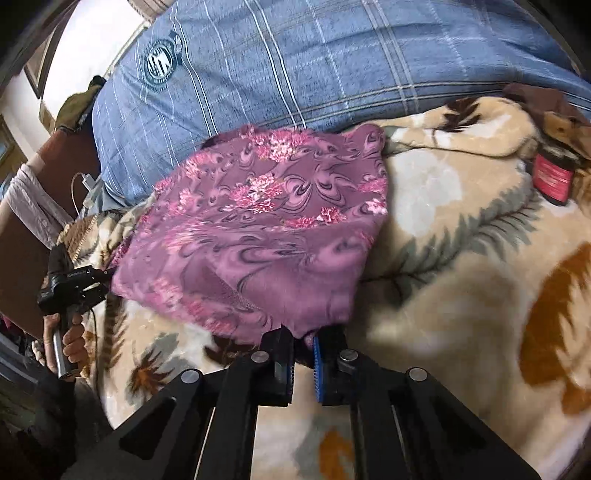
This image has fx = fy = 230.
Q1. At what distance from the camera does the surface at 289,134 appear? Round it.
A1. 24 cm

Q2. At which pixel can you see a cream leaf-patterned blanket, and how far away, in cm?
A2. 462,259, 12 cm

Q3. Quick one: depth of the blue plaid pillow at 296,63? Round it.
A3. 23 cm

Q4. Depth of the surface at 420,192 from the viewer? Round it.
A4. 17 cm

